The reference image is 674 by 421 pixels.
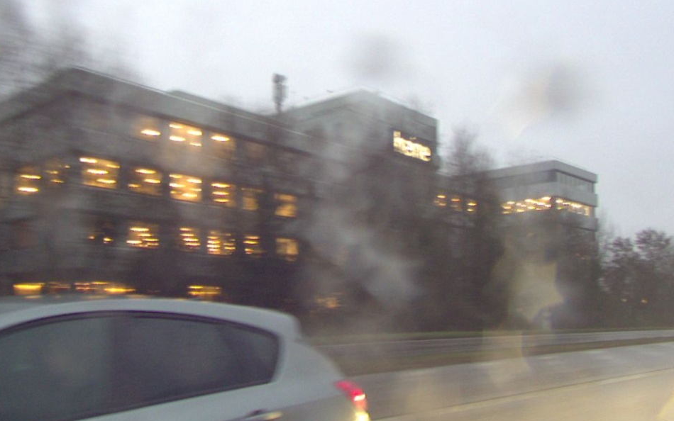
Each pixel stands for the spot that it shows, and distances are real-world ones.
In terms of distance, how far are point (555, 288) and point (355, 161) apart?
89.6ft

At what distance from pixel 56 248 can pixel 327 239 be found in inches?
688

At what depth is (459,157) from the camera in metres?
51.0

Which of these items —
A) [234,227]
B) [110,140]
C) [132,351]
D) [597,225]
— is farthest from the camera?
[597,225]

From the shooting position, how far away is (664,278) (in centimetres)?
7357

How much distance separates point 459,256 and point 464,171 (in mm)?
7592

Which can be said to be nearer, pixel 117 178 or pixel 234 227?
pixel 117 178

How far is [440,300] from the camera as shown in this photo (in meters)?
44.0

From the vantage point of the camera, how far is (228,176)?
34.4 metres

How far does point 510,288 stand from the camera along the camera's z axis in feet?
173

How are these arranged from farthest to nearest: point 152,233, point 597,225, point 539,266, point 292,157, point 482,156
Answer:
point 597,225 → point 539,266 → point 482,156 → point 292,157 → point 152,233

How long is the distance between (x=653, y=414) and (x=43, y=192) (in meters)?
16.8

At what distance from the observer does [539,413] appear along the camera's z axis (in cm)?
922

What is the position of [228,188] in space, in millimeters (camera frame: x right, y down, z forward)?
(-5267, -1061, 33745)

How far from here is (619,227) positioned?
74.2 metres

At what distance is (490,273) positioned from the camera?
174 feet

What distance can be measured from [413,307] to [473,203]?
12195 millimetres

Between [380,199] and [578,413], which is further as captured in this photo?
[380,199]

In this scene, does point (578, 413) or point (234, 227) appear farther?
point (234, 227)

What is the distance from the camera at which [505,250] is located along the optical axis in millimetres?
53818

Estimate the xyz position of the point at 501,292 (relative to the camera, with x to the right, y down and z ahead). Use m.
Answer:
(10.54, 5.26, 48.21)

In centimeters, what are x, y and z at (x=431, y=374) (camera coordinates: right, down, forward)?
(175, 297, 1342)

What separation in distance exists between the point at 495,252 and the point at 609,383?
136 ft
